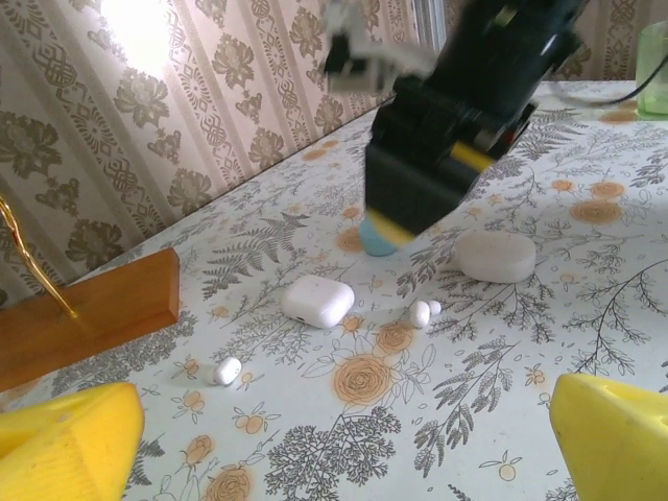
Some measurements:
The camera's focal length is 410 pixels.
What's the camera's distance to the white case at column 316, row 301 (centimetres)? 32.6
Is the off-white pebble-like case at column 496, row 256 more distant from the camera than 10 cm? yep
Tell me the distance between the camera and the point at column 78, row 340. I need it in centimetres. 37.0
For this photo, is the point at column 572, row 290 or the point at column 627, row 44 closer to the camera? point at column 572, row 290
